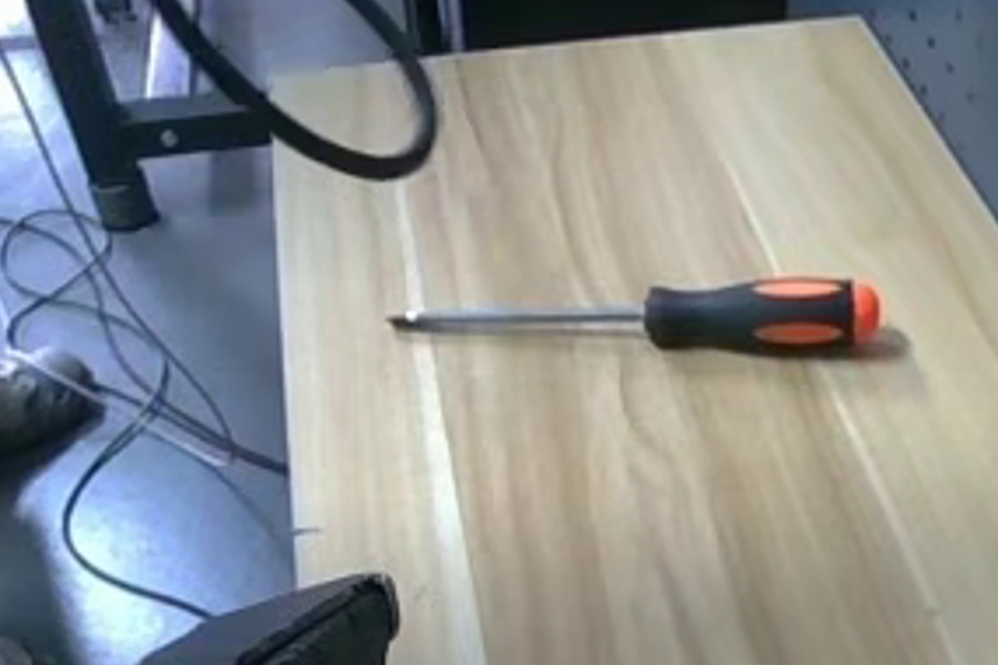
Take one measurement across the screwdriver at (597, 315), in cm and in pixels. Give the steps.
Actual size ~ 17.8 cm
Edges: (393, 315), (880, 315)
Apparent size = 880 - 393 = 487 px
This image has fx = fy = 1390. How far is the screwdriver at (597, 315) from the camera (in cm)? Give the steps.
Depth = focal length * actual size / apparent size = 1390 * 17.8 / 487 = 50.8 cm
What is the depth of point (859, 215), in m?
0.562
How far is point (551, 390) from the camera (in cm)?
48.5
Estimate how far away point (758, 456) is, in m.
0.465
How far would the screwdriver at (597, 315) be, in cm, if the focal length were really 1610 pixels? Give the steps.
Depth = focal length * actual size / apparent size = 1610 * 17.8 / 487 = 58.8 cm
